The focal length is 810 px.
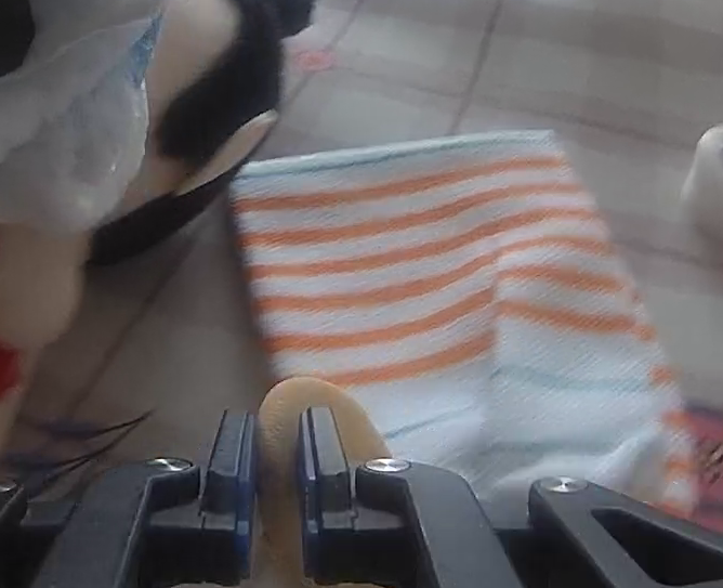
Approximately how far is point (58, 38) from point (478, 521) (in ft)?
0.337

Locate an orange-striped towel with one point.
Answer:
[423, 256]

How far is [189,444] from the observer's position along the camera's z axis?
0.712 feet

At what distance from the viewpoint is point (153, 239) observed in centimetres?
25.5

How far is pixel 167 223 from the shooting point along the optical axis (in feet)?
0.822

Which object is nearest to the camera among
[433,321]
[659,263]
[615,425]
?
[615,425]

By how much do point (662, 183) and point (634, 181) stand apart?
0.012 metres

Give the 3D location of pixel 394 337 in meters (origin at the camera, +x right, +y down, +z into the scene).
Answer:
(0.010, 0.013, 0.239)

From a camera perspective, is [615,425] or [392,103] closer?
[615,425]

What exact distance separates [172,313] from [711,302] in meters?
0.181

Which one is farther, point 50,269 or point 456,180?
point 456,180

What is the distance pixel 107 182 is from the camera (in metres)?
0.159

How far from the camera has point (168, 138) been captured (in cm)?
21.9

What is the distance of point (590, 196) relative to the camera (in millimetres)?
298

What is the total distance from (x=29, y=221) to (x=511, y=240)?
0.531 feet

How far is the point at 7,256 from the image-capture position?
0.179 metres

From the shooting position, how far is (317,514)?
0.094 meters

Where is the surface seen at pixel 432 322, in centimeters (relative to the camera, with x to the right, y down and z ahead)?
(2.1, 0.9, 24.4)
